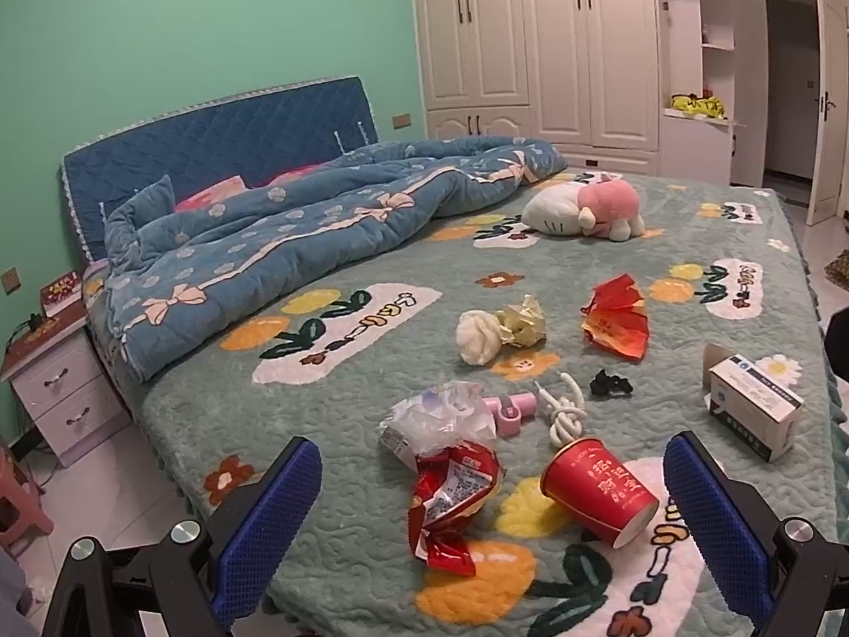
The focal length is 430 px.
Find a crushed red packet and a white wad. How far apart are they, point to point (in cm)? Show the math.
Crushed red packet: at (617, 320), depth ≈ 53.8 cm
White wad: at (482, 337), depth ≈ 54.2 cm
Gap across the image ≈ 17.7 cm
Depth gap = 54.2 − 53.8 = 0.4 cm
Distance = √(gap across the image² + depth gap²) = √(17.7² + 0.4²) = 17.7 cm
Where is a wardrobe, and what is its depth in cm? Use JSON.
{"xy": [541, 24], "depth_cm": 200.6}
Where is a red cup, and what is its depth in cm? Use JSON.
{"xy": [596, 494], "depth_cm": 28.9}
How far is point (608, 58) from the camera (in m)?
1.940
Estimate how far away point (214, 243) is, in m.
0.902
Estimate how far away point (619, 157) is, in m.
2.212
